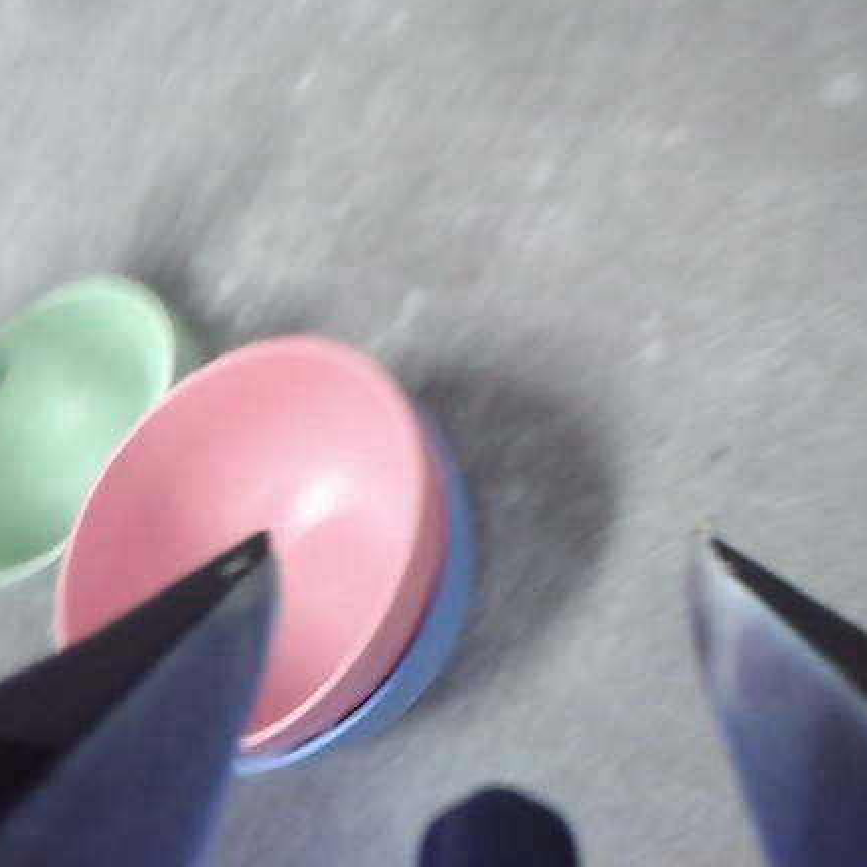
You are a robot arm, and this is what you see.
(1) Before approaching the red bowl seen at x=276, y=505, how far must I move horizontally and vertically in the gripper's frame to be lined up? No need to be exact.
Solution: Aligning the claw with the red bowl seen at x=276, y=505 in the gripper frame takes 0.09m to the left and 0.12m down.
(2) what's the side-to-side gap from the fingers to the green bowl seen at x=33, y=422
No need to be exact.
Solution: 0.23m to the left, roughly.
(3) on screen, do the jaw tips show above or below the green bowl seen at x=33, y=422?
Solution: In the picture, the jaw tips are below the green bowl seen at x=33, y=422.
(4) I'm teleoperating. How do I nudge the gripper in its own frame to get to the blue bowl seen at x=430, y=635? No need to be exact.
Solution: The blue bowl seen at x=430, y=635 is 0.02m to the left, 0.11m down and 0.13m forward.
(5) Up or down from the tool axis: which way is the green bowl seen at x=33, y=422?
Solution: In gripper coordinates, pointing straight at the green bowl seen at x=33, y=422 requires the gripper to move down.
